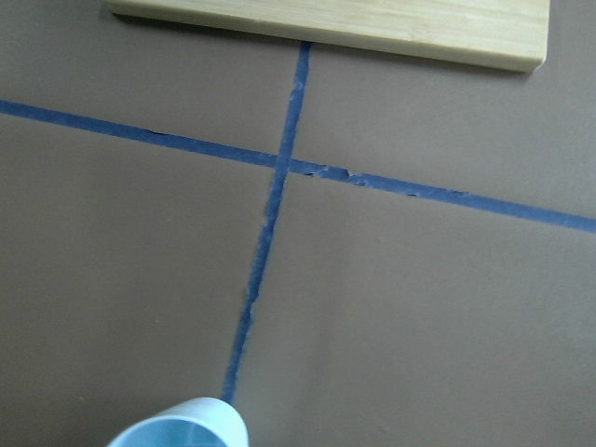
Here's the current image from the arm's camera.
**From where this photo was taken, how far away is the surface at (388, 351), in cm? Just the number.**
30

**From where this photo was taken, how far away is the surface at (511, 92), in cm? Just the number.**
33

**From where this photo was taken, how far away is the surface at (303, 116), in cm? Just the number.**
32

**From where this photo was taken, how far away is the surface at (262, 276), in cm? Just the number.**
30

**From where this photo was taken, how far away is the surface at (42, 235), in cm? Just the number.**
31

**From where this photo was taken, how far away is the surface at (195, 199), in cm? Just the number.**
31

